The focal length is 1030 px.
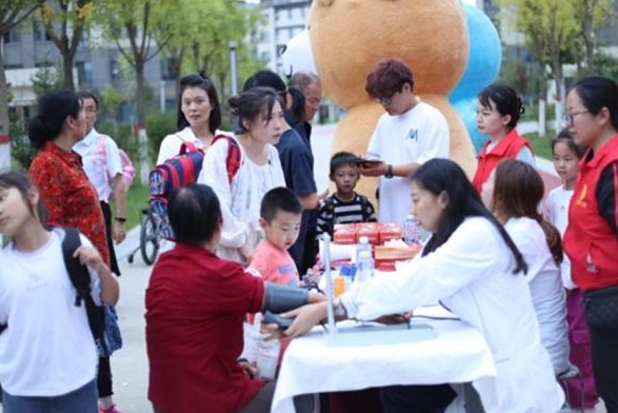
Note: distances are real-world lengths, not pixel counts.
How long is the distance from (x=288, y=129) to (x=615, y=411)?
2794 mm

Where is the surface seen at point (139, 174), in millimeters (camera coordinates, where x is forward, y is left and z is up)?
(22697, 3734, 708)

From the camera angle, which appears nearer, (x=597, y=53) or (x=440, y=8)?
(x=440, y=8)

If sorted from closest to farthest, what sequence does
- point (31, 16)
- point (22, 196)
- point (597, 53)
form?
point (22, 196) → point (31, 16) → point (597, 53)

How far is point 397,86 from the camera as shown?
625cm

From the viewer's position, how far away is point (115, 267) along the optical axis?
642 cm

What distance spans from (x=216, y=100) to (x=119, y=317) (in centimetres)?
329

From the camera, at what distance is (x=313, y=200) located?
598cm

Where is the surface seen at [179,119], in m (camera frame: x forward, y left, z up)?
(6.24, 0.78, 0.53)

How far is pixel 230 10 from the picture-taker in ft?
123

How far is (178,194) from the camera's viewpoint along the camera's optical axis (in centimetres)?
390

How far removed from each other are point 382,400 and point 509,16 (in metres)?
38.7

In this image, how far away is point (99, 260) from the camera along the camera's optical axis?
3.74 metres

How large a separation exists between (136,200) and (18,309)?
1496 centimetres

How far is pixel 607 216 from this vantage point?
4014mm

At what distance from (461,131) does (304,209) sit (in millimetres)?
2917

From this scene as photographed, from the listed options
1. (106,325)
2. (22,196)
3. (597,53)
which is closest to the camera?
(22,196)

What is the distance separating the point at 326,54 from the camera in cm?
869

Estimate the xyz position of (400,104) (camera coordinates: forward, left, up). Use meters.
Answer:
(6.36, -0.57, 0.63)

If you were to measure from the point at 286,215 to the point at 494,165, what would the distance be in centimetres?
151

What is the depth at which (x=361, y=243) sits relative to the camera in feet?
17.6

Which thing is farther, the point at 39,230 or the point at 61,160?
the point at 61,160

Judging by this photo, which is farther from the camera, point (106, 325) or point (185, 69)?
point (185, 69)
